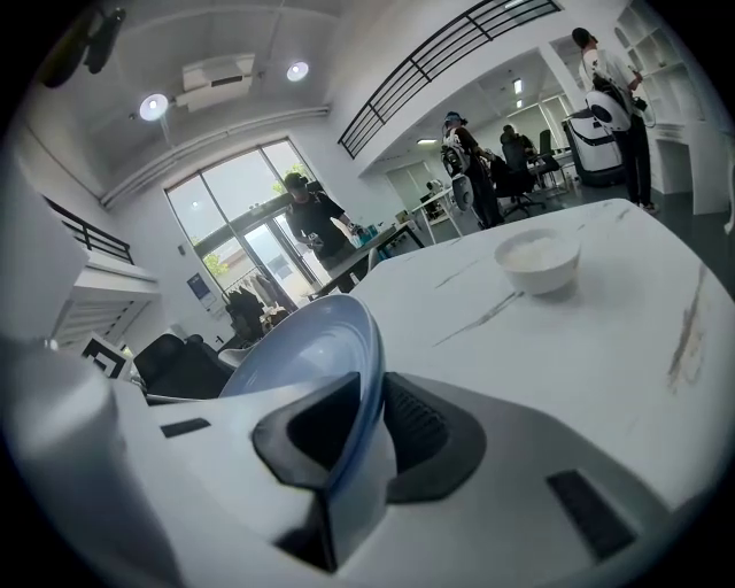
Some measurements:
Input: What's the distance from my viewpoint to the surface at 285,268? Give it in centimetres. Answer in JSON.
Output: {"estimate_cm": 380.8}
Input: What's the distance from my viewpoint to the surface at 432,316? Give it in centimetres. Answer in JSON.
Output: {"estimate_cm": 23.6}
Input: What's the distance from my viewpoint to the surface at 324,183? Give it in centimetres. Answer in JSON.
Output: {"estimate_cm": 412.6}
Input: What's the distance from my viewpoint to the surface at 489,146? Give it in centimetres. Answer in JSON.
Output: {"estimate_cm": 441.6}
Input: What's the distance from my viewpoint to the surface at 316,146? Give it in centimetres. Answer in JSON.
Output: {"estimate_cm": 394.3}
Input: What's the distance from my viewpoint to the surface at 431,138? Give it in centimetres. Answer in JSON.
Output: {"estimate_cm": 415.1}
